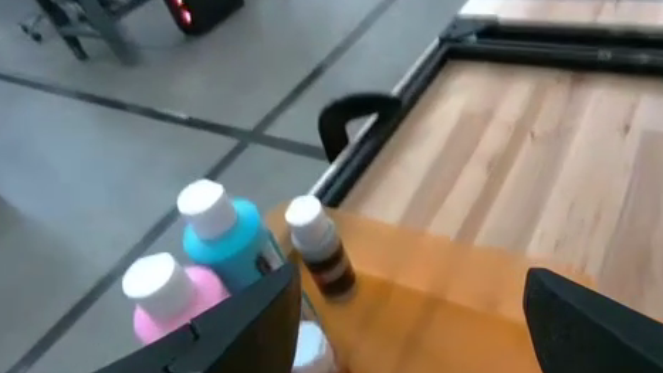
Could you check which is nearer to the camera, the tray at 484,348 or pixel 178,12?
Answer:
The tray at 484,348.
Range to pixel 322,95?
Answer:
2.30 meters.
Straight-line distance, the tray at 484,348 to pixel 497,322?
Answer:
0.02 meters.
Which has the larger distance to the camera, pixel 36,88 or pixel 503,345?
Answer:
Pixel 36,88.
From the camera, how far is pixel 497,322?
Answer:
0.33 meters.
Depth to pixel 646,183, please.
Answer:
0.38 meters.
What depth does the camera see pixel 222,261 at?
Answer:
0.26 meters.
